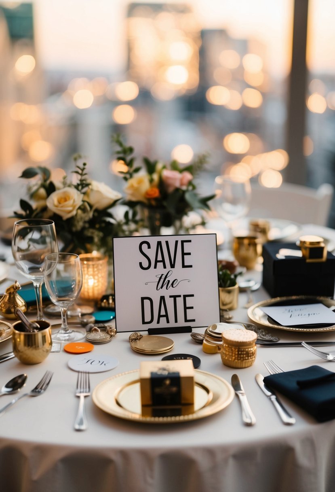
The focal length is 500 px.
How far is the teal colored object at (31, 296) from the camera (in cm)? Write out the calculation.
Edges: (17, 293), (44, 285)
Actual size: about 7.5 cm
Apparent size = sqrt((44 - 17)^2 + (293 - 285)^2) = 28 px
Depth = focal length * actual size / apparent size = 500 * 7.5 / 28 = 133.9 cm
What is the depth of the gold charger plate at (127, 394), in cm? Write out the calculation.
Edges: (92, 396), (234, 396)
Actual size: about 24.3 cm
Apparent size = 234 - 92 = 142 px
Depth = focal length * actual size / apparent size = 500 * 24.3 / 142 = 85.6 cm
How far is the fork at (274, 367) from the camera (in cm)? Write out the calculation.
Edges: (264, 362), (284, 371)
Actual size: about 4.3 cm
Apparent size = sqrt((284 - 264)^2 + (371 - 362)^2) = 22 px
Depth = focal length * actual size / apparent size = 500 * 4.3 / 22 = 97.7 cm
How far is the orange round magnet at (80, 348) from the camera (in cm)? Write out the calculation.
Edges: (63, 348), (93, 348)
Actual size: about 6.5 cm
Apparent size = 93 - 63 = 30 px
Depth = focal length * actual size / apparent size = 500 * 6.5 / 30 = 108.3 cm
